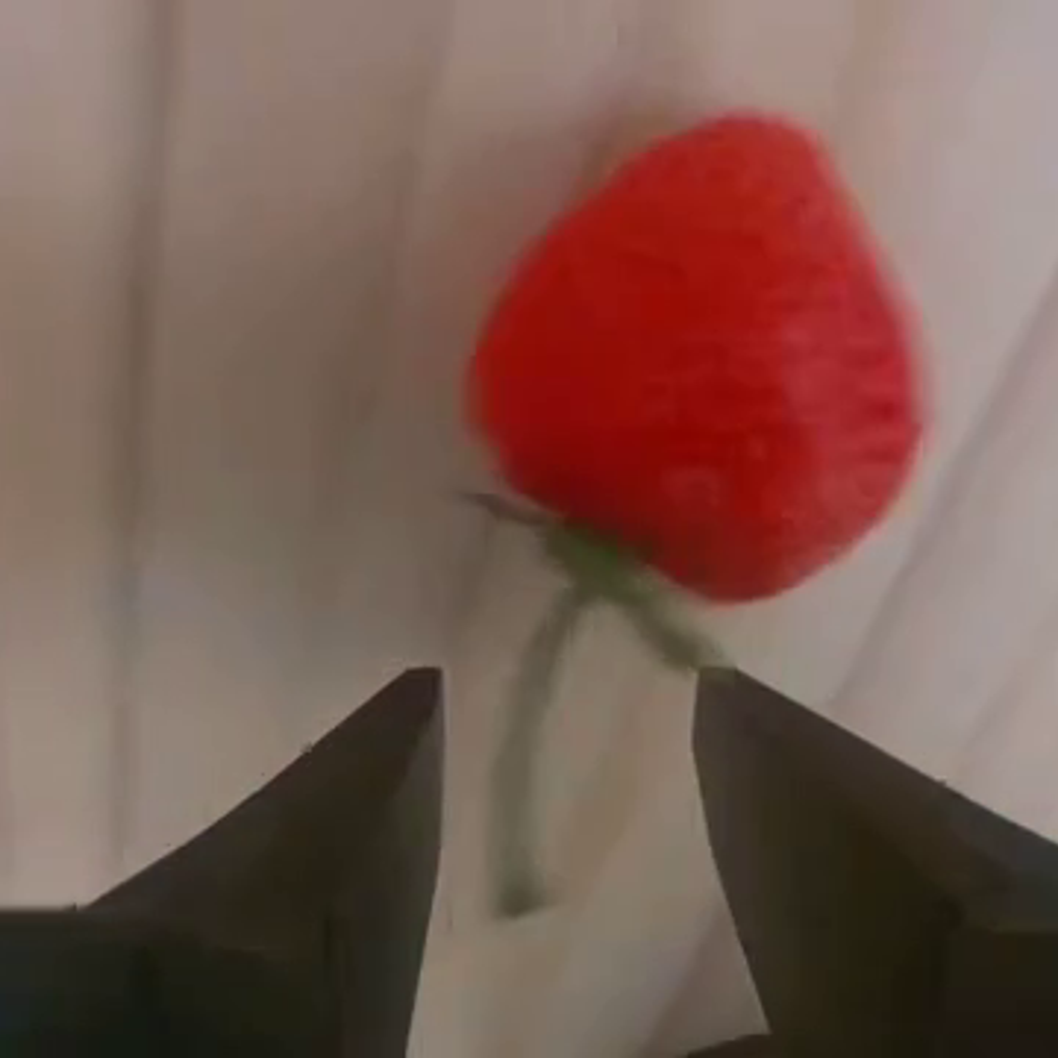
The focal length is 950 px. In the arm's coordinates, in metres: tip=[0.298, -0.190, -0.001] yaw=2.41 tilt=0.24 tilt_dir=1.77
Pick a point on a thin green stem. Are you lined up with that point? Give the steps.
Thin green stem: pixel (515, 762)
Where the gripper would land: (553, 629)
Error right in the image ≈ -0.004 m
Error up in the image ≈ -0.024 m
Image right, in the arm's axes = (cos(yaw), sin(yaw)) = (cos(2.41), sin(2.41)) = (-0.744, 0.668)
Image up, in the arm's axes = (-sin(yaw), cos(yaw)) = (-0.668, -0.744)
Move = error right × image right + error up × image up = -0.004 × (-0.744, 0.668) + (-0.024) × (-0.668, -0.744) = (0.019, 0.015) m
Goal = tip + move = (0.298, -0.190) + (0.019, 0.015) = (0.317, -0.175) m
Distance to move = √(0.019² + 0.015²) = 0.024 m
Lined up (within 0.02 m)? 0.024 ≥ 0.02, so no
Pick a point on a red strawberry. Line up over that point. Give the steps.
Red strawberry: pixel (697, 412)
Where the gripper would land: (553, 629)
Error right in the image ≈ 0.004 m
Error up in the image ≈ 0.039 m
Image right, in the arm's axes = (cos(yaw), sin(yaw)) = (cos(2.41), sin(2.41)) = (-0.744, 0.668)
Image up, in the arm's axes = (-sin(yaw), cos(yaw)) = (-0.668, -0.744)
Move = error right × image right + error up × image up = 0.004 × (-0.744, 0.668) + 0.039 × (-0.668, -0.744) = (-0.029, -0.026) m
Goal = tip + move = (0.298, -0.190) + (-0.029, -0.026) = (0.269, -0.216) m
Distance to move = √((-0.029)² + (-0.026)²) = 0.039 m
Lined up before moving (within 0.02 m)? 0.039 ≥ 0.02, so no
